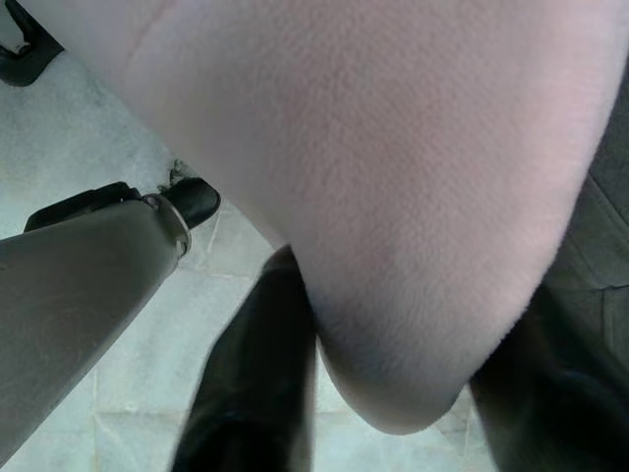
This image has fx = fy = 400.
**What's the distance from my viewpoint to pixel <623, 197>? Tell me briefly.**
Looking through the camera, pixel <623, 197> is about 29.7 centimeters away.

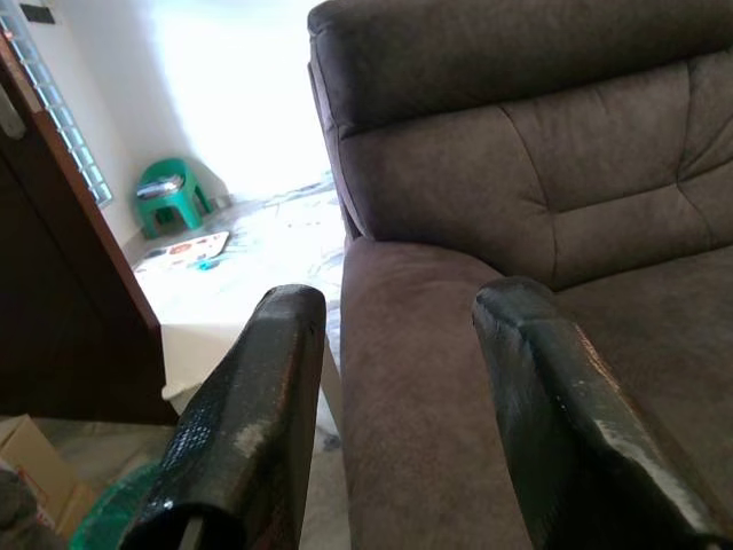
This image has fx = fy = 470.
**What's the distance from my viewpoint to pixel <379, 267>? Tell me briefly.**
Looking through the camera, pixel <379, 267> is about 69.5 centimeters away.

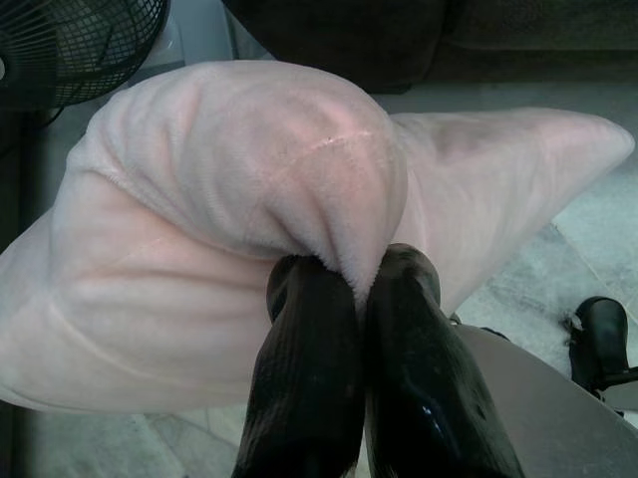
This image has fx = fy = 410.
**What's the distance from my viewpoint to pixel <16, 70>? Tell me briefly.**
Looking through the camera, pixel <16, 70> is about 34.3 centimeters away.

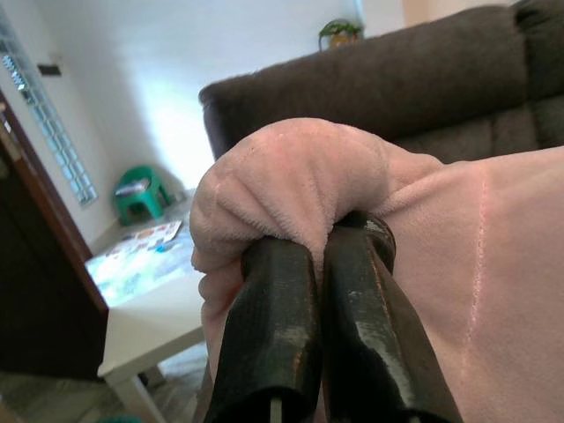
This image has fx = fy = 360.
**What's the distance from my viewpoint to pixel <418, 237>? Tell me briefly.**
Looking through the camera, pixel <418, 237> is about 10.7 centimeters away.

